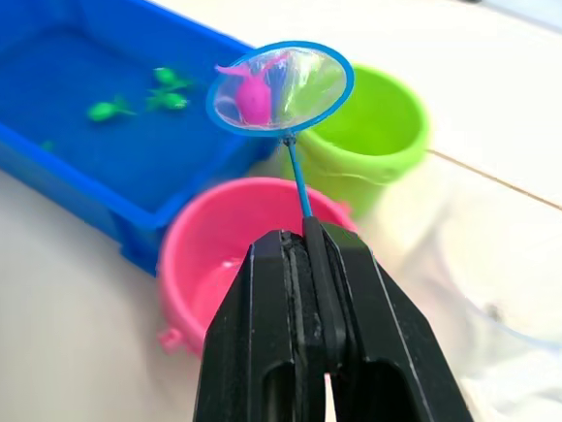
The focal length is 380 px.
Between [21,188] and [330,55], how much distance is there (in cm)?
26.3

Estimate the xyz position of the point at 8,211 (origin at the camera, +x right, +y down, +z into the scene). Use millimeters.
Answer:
(-209, 0, 287)

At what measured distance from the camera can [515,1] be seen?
0.563 m

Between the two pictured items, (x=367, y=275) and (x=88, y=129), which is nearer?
(x=367, y=275)

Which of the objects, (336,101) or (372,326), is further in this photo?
(336,101)

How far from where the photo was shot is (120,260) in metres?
0.279

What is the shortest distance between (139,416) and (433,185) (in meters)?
0.304

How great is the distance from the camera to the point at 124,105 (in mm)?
349

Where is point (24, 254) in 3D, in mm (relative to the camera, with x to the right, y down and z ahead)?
(-185, 31, 271)

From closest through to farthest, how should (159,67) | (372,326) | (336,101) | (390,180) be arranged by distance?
(372,326) < (336,101) < (390,180) < (159,67)

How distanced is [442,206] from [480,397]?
162 millimetres

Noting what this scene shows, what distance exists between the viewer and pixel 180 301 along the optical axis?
0.193 m

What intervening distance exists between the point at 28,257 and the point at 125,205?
0.338ft

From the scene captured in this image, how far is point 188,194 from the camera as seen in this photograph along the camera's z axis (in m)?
0.235

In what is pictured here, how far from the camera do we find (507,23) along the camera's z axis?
56.2 centimetres

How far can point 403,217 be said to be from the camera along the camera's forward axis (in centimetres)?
33.0

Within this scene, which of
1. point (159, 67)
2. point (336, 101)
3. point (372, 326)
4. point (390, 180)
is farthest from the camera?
point (159, 67)

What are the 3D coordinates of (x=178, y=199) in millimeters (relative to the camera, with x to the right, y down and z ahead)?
(-62, -7, 232)

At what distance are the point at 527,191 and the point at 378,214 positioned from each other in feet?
0.558

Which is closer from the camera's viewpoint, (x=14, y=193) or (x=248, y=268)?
(x=248, y=268)

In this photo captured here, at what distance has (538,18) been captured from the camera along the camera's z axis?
545 mm

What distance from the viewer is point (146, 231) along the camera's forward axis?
0.224 m

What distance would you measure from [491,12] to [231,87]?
0.568m
